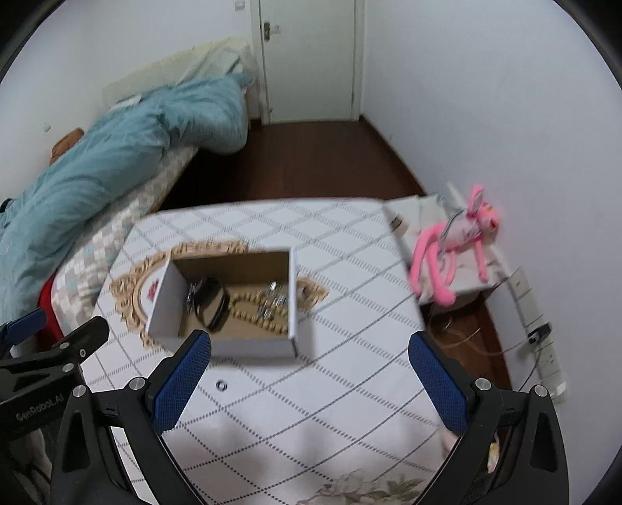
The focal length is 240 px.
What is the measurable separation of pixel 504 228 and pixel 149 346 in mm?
941

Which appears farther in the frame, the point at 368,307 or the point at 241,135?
the point at 241,135

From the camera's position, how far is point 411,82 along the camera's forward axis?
0.937m

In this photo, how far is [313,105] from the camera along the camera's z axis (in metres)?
1.877

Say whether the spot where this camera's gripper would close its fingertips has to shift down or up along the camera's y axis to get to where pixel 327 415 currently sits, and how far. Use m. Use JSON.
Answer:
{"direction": "down", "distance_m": 0.139}

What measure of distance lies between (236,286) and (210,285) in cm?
4.0

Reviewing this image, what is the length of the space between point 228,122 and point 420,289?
109.4cm

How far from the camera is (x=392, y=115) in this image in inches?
51.81

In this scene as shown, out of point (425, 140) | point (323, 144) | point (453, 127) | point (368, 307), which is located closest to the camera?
point (368, 307)

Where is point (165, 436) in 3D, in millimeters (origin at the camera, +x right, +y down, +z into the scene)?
(-186, 223, 206)

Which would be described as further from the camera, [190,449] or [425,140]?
[425,140]

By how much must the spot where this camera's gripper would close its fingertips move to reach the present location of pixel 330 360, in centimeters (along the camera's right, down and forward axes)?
(2.5, 8.3, 15.2)

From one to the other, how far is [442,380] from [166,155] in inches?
36.50

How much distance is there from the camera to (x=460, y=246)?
0.698 m

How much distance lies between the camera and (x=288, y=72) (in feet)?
5.226

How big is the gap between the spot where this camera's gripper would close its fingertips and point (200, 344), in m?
0.061

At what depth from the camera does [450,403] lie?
6.4cm

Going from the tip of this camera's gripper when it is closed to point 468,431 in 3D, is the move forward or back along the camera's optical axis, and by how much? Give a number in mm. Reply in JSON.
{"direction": "back", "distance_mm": 86}

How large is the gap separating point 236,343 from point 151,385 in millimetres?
184

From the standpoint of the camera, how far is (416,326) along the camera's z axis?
0.993 ft

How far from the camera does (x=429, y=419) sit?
8.69 inches

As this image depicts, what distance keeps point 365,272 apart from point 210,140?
0.895 meters

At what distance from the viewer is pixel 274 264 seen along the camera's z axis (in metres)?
0.322

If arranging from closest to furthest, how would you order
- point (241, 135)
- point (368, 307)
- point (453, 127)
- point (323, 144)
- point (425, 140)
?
point (368, 307) → point (453, 127) → point (425, 140) → point (241, 135) → point (323, 144)

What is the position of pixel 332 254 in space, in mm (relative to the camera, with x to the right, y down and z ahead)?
(38, -15, 388)

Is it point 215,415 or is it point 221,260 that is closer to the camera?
point 215,415

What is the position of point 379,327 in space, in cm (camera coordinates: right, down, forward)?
(9.5, 8.5, 30.6)
